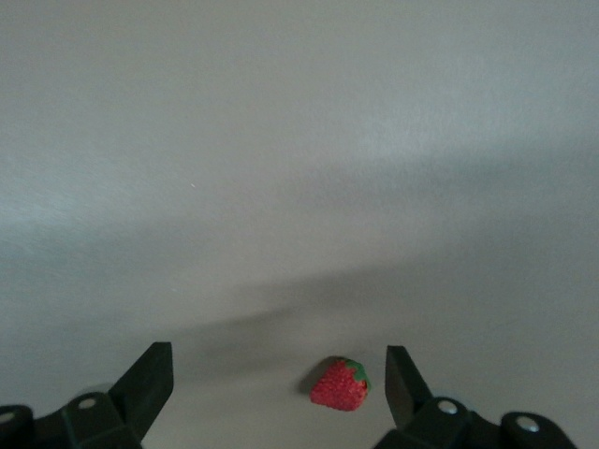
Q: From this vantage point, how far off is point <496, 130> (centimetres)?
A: 25.1 cm
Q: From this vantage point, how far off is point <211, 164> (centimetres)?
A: 23.0 cm
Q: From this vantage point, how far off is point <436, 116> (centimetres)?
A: 24.5 cm
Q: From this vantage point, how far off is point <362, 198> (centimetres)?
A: 24.4 cm
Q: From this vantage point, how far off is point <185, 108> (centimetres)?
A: 22.5 cm
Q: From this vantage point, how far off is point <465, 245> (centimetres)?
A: 25.5 cm
